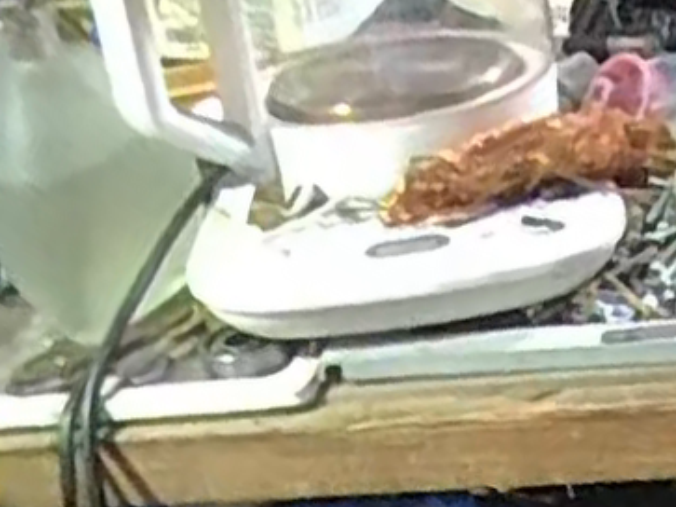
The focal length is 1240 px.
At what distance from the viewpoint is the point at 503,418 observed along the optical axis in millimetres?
427

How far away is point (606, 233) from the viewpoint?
1.498 feet

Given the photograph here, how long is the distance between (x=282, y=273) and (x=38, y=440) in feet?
0.366

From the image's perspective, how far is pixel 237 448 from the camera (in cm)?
45.8

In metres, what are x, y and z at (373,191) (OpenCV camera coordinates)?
(0.015, -0.025, 0.506)

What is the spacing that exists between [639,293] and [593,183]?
53 millimetres

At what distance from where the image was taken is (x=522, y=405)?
1.396 feet

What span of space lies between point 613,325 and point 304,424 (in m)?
0.117

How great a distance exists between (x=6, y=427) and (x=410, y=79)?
22.0 centimetres

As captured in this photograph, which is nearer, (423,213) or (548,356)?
(548,356)

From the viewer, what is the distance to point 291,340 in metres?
0.469

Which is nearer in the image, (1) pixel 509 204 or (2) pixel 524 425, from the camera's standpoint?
(2) pixel 524 425

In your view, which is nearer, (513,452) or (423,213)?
(513,452)

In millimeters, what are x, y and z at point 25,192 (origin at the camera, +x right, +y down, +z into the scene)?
(-118, -22, 496)

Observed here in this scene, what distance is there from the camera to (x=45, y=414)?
483 mm

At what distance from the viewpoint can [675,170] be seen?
0.486 m

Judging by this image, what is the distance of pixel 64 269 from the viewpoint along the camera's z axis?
0.516 m

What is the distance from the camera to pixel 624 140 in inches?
19.04

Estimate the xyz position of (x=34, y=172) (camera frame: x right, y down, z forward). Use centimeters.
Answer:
(-11.4, -3.0, 49.6)

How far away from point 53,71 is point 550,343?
21.7cm

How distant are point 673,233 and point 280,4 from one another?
0.254 meters
